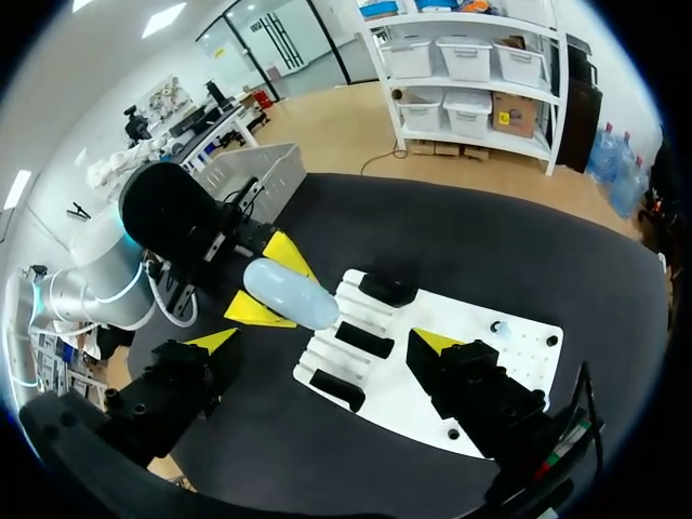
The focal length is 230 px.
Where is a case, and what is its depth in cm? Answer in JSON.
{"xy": [290, 294], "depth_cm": 10.5}
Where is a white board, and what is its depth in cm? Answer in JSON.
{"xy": [391, 395], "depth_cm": 19.7}
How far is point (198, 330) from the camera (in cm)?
34.9
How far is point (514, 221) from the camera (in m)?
0.24
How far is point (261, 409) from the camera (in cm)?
23.8
